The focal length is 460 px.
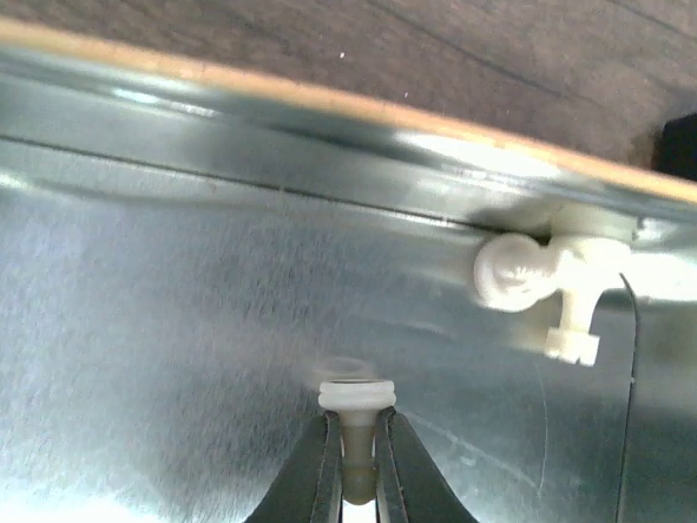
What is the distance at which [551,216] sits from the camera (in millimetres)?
89

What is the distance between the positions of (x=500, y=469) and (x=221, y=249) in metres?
0.086

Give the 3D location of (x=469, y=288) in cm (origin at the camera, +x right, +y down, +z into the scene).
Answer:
(3.0, 0.7, 11.2)

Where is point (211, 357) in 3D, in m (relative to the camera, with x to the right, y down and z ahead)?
(-0.030, 0.021, 0.101)

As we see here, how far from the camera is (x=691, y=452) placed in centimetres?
10.9

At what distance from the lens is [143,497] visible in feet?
0.318

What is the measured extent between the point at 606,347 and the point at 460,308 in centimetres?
4.1

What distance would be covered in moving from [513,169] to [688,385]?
0.087 m

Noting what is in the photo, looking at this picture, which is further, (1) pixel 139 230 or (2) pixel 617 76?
(2) pixel 617 76

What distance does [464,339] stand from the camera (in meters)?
0.112

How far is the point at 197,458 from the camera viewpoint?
0.326 ft

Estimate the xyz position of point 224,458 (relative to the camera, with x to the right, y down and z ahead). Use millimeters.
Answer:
(-27, 43, 101)

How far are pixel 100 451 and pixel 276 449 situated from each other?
36 mm

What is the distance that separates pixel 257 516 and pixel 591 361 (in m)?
0.079

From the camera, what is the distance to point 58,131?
0.084 metres

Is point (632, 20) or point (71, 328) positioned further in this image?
point (632, 20)

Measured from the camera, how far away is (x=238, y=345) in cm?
10.2

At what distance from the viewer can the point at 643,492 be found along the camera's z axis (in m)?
0.113

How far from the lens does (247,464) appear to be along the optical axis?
101 mm

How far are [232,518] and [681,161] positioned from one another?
0.141 meters
